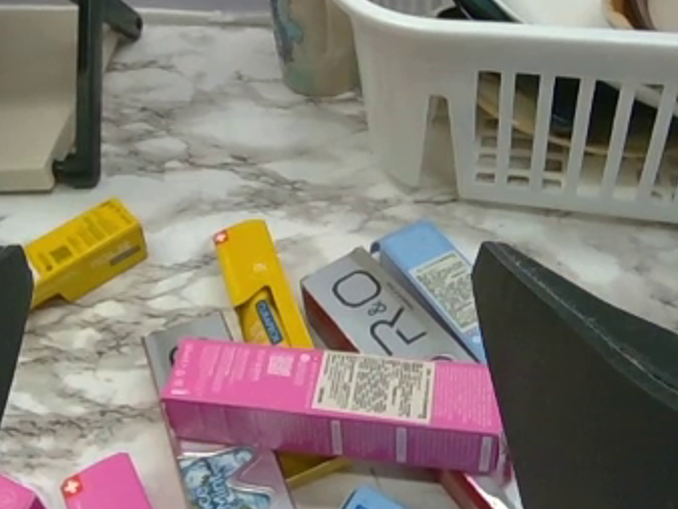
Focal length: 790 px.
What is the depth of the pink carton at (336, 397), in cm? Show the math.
Real size ≈ 4.7 cm
Edge pixels: (332, 453), (340, 353)
Size in pixels = √((340 − 332)² + (453 − 353)²) = 100 px
Depth = focal length × real size / size in pixels = 790 × 4.7 / 100 = 37.1 cm
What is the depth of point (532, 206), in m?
0.54
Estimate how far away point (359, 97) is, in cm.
67.5
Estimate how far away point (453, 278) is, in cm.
46.8
